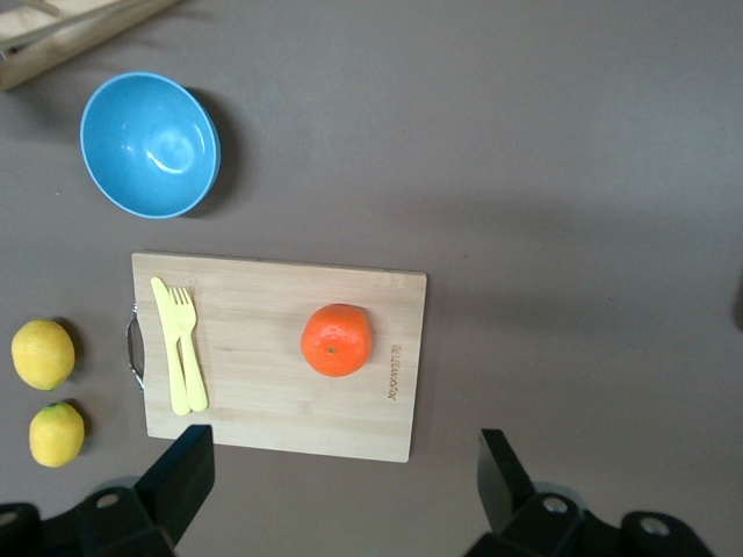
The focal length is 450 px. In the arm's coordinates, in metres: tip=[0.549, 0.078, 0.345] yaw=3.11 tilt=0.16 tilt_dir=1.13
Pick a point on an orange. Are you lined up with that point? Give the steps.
Orange: pixel (337, 337)
Spot straight below the gripper: (384, 269)
Error right in the picture ≈ -0.045 m
Error up in the picture ≈ -0.057 m
Picture right, in the arm's axes = (cos(yaw), sin(yaw)) = (cos(3.11), sin(3.11)) = (-1.000, 0.032)
Picture up, in the arm's axes = (-sin(yaw), cos(yaw)) = (-0.032, -1.000)
Move = error right · picture right + error up · picture up = -0.045 · (-1.000, 0.032) + (-0.057) · (-0.032, -1.000) = (0.047, 0.056) m
Goal = tip + move = (0.549, 0.078) + (0.047, 0.056) = (0.596, 0.134) m
Distance to move = √(0.047² + 0.056²) = 0.073 m
Lined up (within 0.02 m)? 0.073 ≥ 0.02, so no
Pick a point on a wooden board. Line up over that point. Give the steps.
Wooden board: pixel (269, 400)
Spot straight below the gripper: (384, 269)
Error right in the picture ≈ -0.140 m
Error up in the picture ≈ -0.161 m
Picture right, in the arm's axes = (cos(yaw), sin(yaw)) = (cos(3.11), sin(3.11)) = (-1.000, 0.032)
Picture up, in the arm's axes = (-sin(yaw), cos(yaw)) = (-0.032, -1.000)
Move = error right · picture right + error up · picture up = -0.140 · (-1.000, 0.032) + (-0.161) · (-0.032, -1.000) = (0.145, 0.157) m
Goal = tip + move = (0.549, 0.078) + (0.145, 0.157) = (0.694, 0.235) m
Distance to move = √(0.145² + 0.157²) = 0.214 m
Lined up before moving (within 0.02 m)? 0.214 ≥ 0.02, so no
